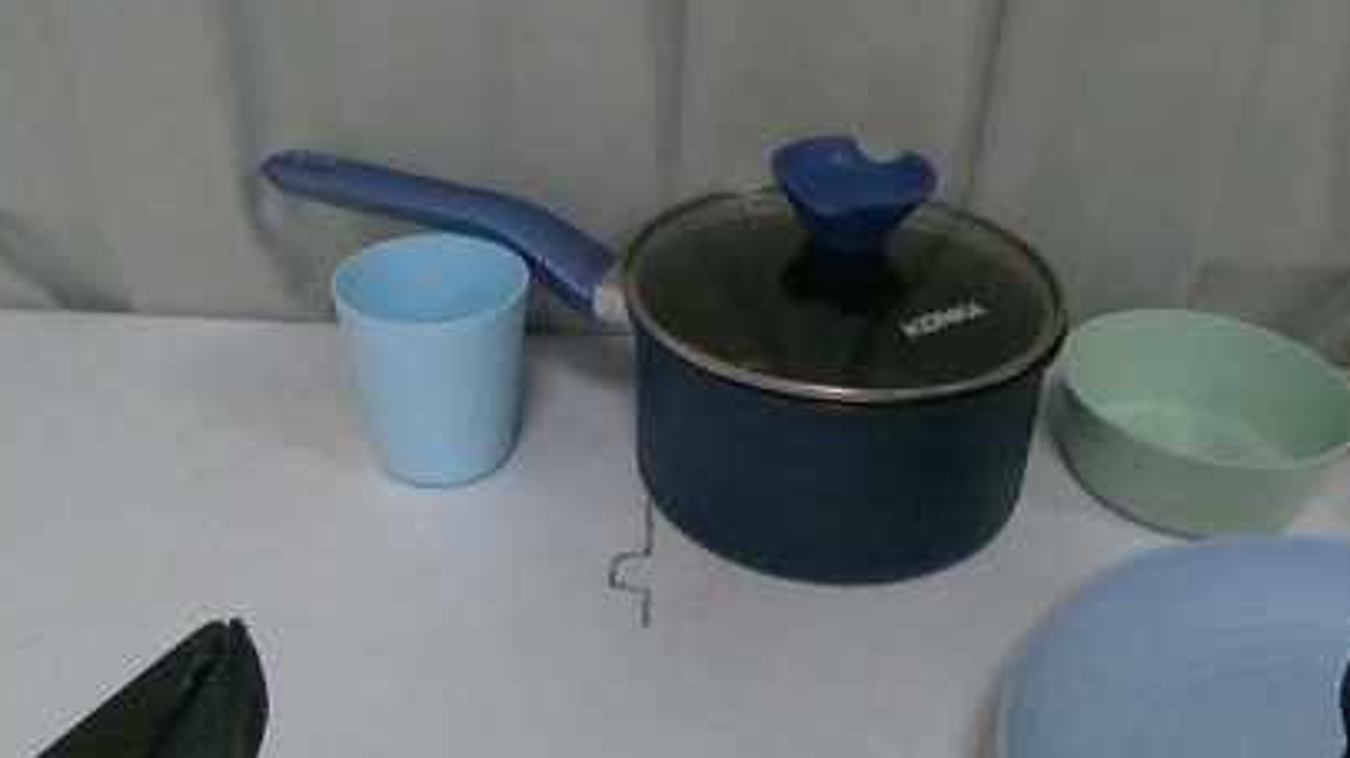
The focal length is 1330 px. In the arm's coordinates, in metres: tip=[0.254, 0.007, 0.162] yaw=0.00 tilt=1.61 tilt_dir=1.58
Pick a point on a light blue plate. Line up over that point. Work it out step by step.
Light blue plate: at (1168, 736)
Going straight down, the gripper lands: below the picture
Offset right in the picture ~ 0.163 m
Offset up in the picture ~ 0.238 m
Picture right, in the arm's axes = (cos(yaw), sin(yaw)) = (cos(0.00), sin(0.00)) = (1.000, 0.000)
Picture up, in the arm's axes = (-sin(yaw), cos(yaw)) = (0.000, 1.000)
Move = offset right * picture right + offset up * picture up = 0.163 * (1.000, 0.000) + 0.238 * (0.000, 1.000) = (0.163, 0.238) m
Goal = tip + move = (0.254, 0.007) + (0.163, 0.238) = (0.417, 0.245) m
Distance to move = sqrt(0.163**2 + 0.238**2) = 0.288 m
Already lined up (within 0.02 m)? 0.288 >= 0.02, so no
